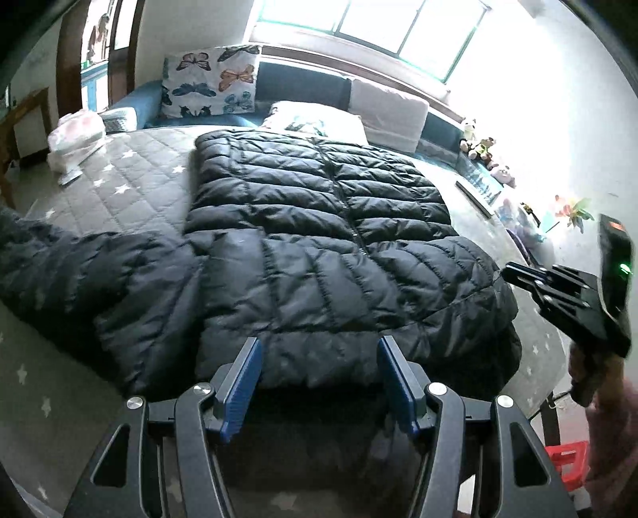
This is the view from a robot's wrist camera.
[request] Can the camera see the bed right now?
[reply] yes
